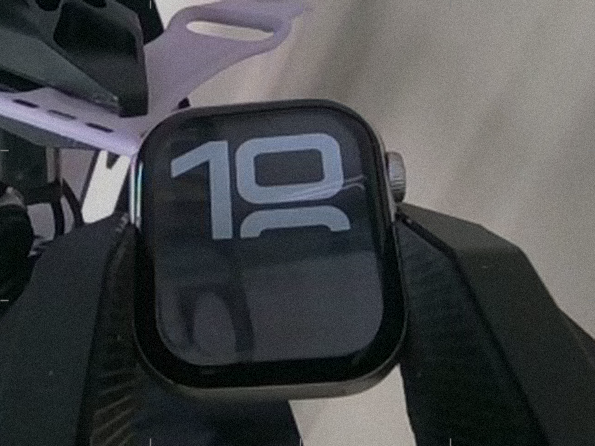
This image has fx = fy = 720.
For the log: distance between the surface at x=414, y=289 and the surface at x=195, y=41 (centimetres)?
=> 8.6
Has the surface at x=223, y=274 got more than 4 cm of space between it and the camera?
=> Yes
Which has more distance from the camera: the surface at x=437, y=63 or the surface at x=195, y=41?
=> surface at x=437, y=63
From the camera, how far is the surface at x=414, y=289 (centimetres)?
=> 9.1
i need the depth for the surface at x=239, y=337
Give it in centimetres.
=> 9.2
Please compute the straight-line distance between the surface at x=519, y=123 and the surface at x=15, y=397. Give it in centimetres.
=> 15.3
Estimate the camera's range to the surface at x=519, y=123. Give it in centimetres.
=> 18.6
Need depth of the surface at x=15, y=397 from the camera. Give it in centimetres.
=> 6.2
